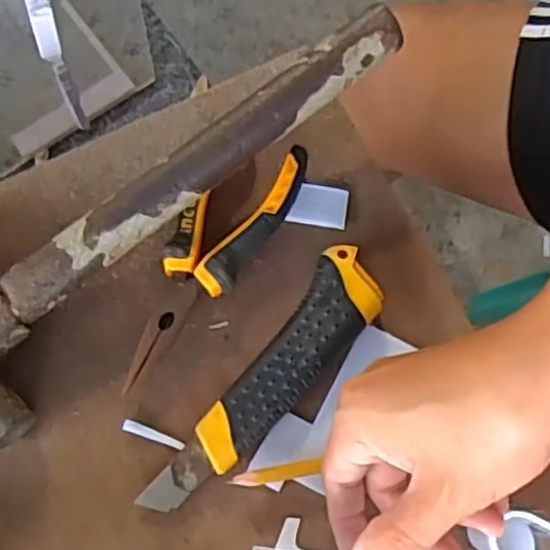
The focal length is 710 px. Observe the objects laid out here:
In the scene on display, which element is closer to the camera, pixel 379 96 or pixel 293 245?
pixel 293 245

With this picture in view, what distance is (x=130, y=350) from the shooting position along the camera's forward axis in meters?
0.372

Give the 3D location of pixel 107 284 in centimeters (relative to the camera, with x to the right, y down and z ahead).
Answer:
(-9.2, 0.6, 38.6)

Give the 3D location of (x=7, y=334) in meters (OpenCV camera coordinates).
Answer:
(-0.134, 0.030, 0.347)

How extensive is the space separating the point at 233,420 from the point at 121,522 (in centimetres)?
7.8

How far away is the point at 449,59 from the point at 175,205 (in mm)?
249

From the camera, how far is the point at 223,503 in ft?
1.162

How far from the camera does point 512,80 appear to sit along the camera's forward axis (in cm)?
49.4

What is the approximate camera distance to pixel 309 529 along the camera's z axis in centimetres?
35.5

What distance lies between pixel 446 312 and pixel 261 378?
11.2 centimetres

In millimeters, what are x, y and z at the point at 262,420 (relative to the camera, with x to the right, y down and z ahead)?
(-7, 74, 354)

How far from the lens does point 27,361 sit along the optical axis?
36.7 centimetres

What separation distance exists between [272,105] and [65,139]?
0.988ft

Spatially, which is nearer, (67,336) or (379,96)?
(67,336)

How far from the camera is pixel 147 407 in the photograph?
366 millimetres

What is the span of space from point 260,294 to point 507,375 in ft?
0.505

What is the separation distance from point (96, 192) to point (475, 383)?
0.234 metres

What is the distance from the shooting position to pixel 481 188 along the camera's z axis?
0.542 metres

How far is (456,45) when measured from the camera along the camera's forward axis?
50.5 cm

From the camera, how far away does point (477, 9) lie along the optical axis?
0.515 metres
